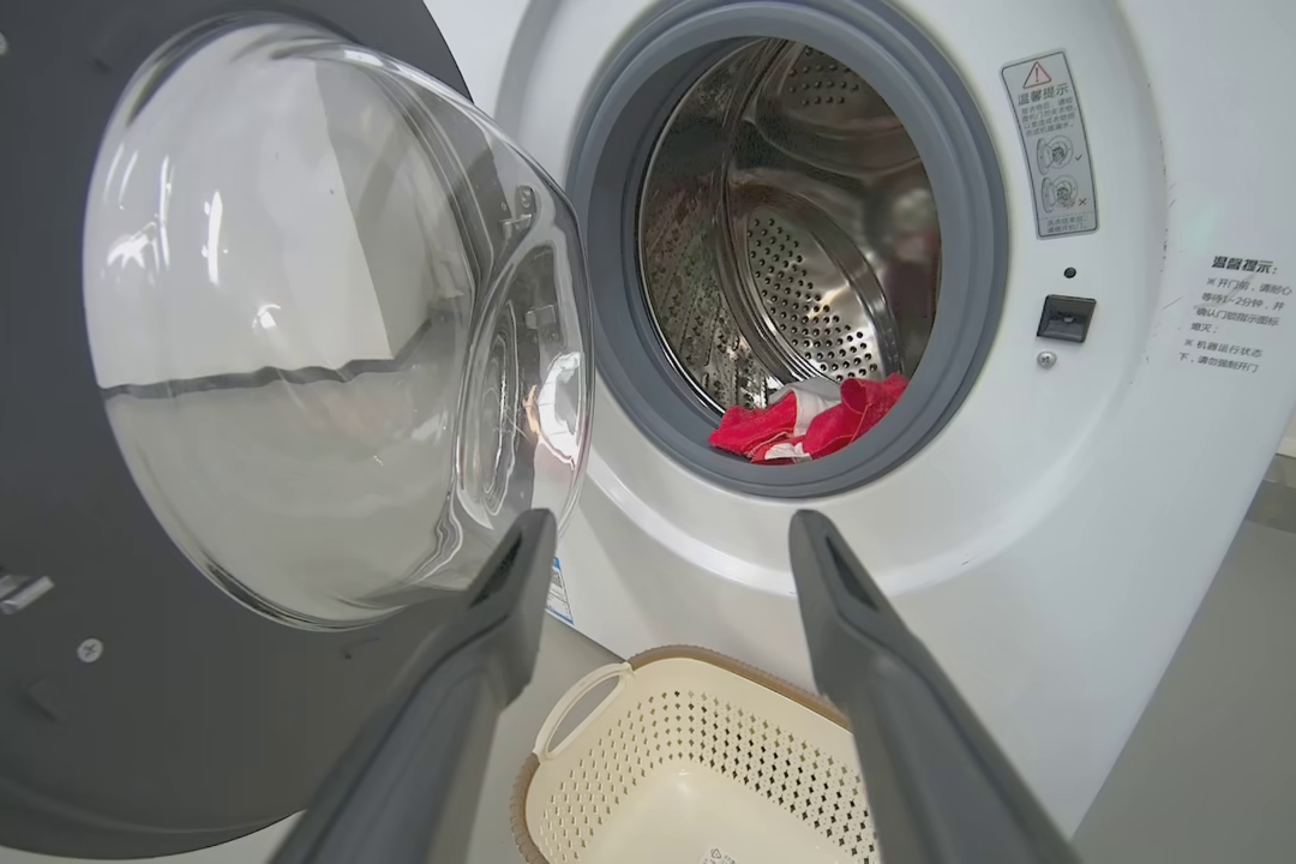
Question: How long is the grey warning sticker please?
(a) 3.3 inches (b) 1.9 inches (c) 0.6 inches (d) 1.1 inches
Answer: (a)

Question: How much distance separates the camera from the grey warning sticker?
(a) 26.0 inches (b) 6.8 inches (c) 10.7 inches (d) 16.7 inches
Answer: (c)

